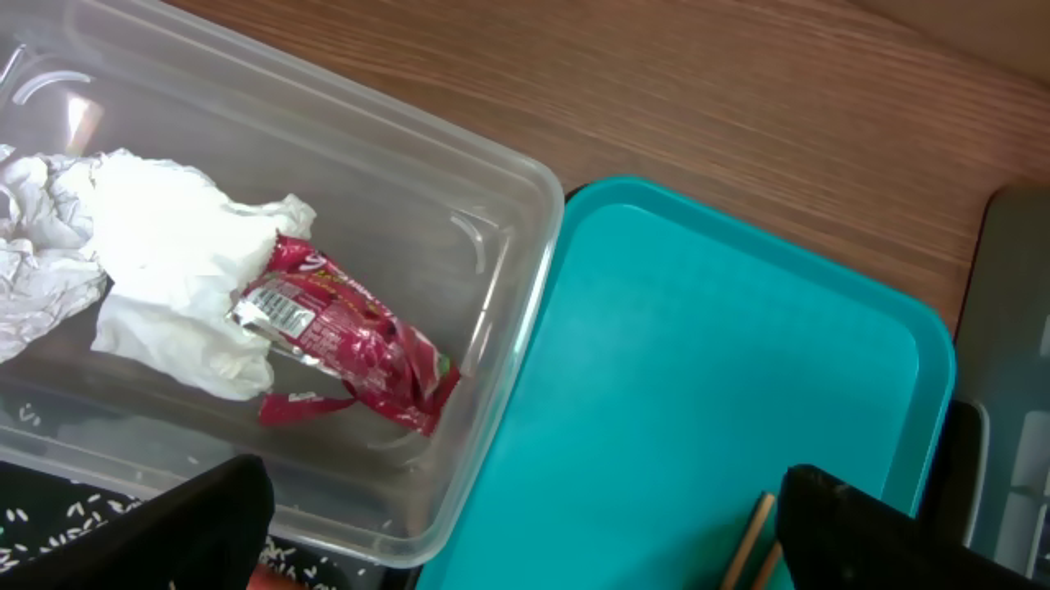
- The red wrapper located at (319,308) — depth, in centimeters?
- Somewhere near 25.2 cm.
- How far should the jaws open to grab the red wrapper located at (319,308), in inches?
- Close to 1.7 in.
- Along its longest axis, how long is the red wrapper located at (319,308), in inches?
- That's around 4.7 in.
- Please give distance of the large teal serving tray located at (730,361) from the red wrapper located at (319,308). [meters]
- The distance is about 0.260 m.
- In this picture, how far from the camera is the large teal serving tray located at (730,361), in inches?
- Approximately 14.0 in.
